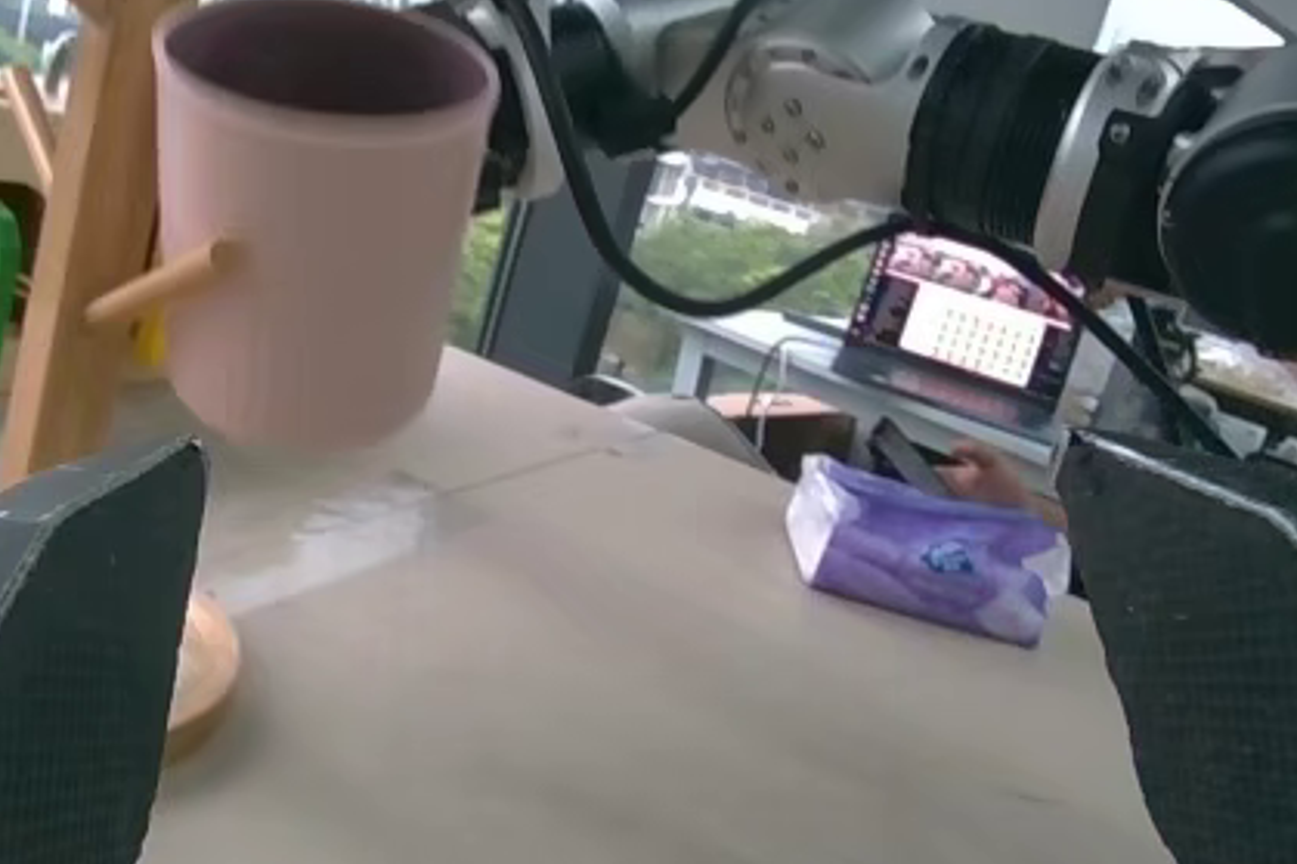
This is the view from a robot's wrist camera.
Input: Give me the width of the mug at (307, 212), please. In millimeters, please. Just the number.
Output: 71
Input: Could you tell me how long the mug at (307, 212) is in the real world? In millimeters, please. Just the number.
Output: 111
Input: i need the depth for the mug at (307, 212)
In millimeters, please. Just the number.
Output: 265
